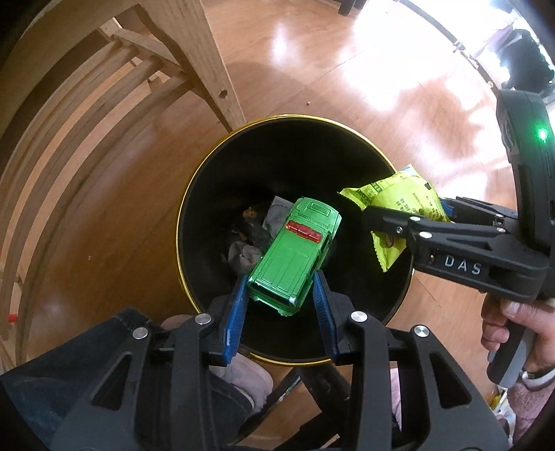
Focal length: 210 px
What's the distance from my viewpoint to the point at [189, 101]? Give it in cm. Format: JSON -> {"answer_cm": 44.9}
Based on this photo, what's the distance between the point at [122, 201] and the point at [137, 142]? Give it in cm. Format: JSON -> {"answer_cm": 14.8}
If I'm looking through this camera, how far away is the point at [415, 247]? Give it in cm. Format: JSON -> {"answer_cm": 13.1}
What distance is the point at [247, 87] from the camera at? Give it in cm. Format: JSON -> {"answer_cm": 48.9}
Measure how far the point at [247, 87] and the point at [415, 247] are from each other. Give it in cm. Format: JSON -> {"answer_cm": 56.2}
